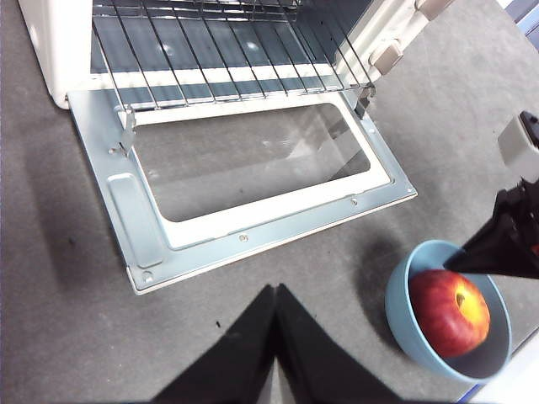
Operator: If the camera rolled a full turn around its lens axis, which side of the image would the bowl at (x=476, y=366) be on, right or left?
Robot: right
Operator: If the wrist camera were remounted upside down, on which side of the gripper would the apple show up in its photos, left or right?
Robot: left
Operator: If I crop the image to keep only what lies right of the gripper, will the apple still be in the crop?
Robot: yes
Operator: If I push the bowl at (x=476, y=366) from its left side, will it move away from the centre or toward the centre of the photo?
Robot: away from the centre
